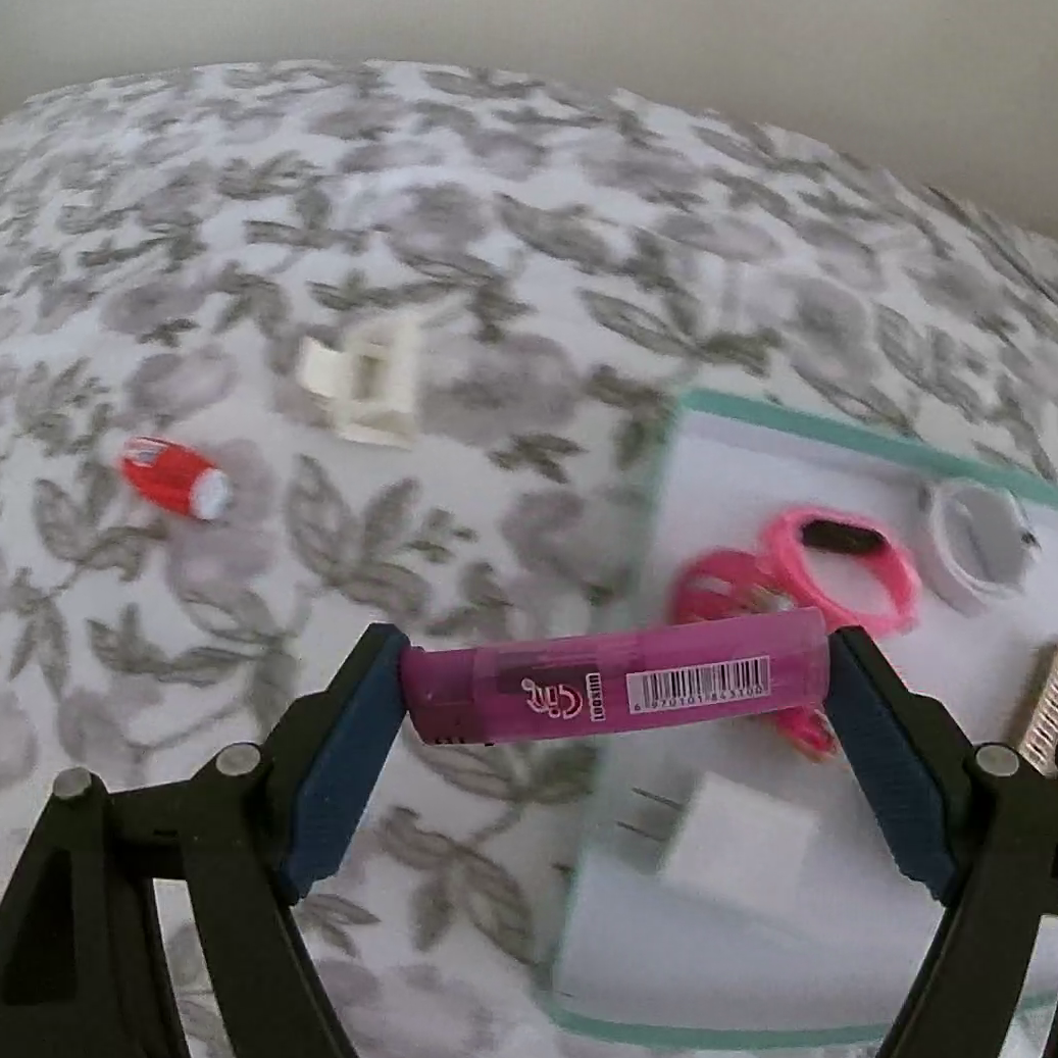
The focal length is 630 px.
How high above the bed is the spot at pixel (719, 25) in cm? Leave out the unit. 5.8
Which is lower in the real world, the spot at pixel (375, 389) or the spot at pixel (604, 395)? spot at pixel (604, 395)
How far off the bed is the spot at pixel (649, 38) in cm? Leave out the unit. 3.5
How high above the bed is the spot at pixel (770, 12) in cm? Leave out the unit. 7.9
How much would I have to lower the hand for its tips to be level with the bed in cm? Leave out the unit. 9.1
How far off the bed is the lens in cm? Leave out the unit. 22.1
